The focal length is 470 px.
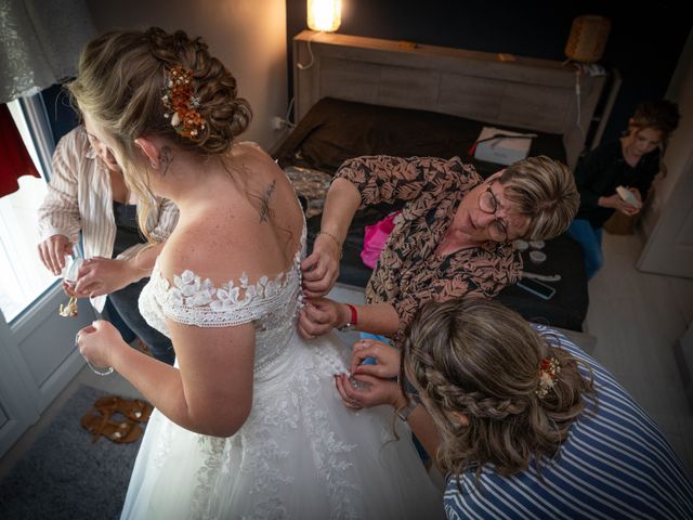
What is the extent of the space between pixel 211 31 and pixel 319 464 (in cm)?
260

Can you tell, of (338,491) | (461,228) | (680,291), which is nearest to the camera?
(338,491)

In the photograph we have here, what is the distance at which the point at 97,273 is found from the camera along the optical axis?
141 centimetres

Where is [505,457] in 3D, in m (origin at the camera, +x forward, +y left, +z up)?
(0.94, -0.32, -0.40)

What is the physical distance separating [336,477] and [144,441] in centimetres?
60

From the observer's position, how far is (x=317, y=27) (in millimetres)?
3730

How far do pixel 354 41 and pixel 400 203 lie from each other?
189 cm

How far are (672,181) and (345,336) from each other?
8.92 feet

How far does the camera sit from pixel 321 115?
359 centimetres

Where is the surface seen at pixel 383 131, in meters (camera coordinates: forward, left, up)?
(3.38, -0.27, 0.93)

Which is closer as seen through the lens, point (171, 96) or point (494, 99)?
point (171, 96)

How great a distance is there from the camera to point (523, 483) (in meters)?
0.94

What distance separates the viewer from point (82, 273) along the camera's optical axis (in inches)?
54.7

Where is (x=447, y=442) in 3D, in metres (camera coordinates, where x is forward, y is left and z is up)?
(1.01, -0.22, -0.39)

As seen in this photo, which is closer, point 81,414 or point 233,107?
point 233,107

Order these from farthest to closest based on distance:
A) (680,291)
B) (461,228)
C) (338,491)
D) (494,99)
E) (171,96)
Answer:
(494,99) > (680,291) > (461,228) > (338,491) > (171,96)

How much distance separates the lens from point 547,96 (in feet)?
11.5

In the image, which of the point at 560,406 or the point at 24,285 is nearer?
the point at 560,406

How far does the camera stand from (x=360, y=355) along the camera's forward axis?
1.27 metres

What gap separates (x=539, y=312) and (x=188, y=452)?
60.5 inches

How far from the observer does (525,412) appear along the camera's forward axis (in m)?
0.95

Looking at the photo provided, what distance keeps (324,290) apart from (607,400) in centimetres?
69

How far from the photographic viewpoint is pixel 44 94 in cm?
176
